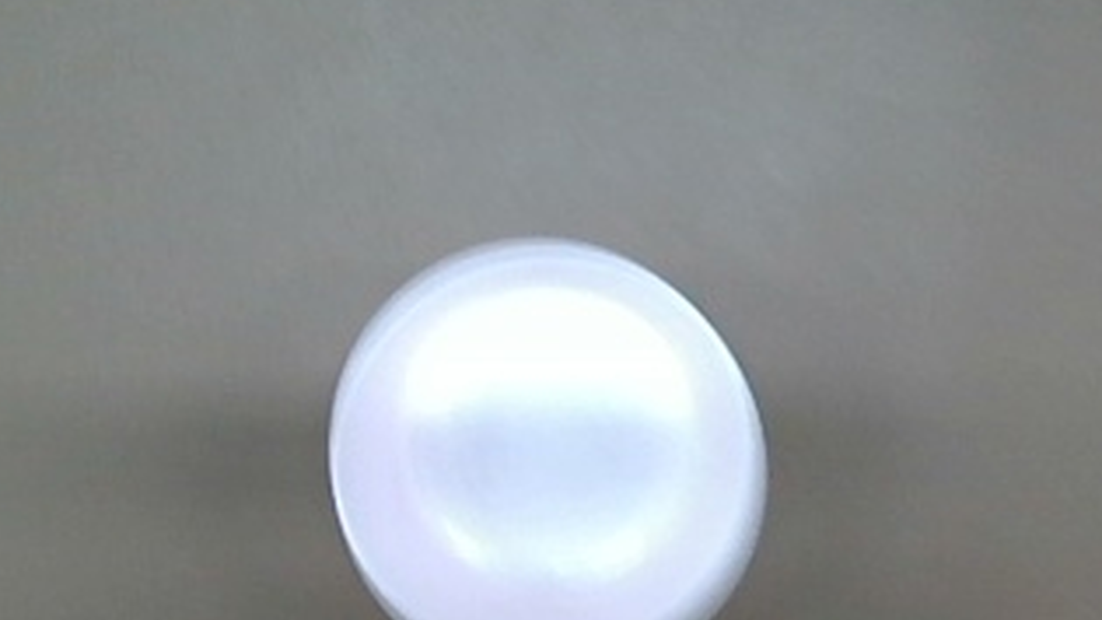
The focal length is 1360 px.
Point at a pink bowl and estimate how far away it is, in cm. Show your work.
Pixel: (551, 464)
Endpoints: (334, 493), (764, 431)
Span in the image = √((764 - 334)² + (493 - 431)²) = 434 px
Real span ≈ 12.9 cm
Depth = focal length · real span / span in the image = 1360 · 12.9 / 434 = 40.4 cm
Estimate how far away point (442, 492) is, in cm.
41.2
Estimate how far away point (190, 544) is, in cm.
41.5
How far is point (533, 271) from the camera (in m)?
0.40
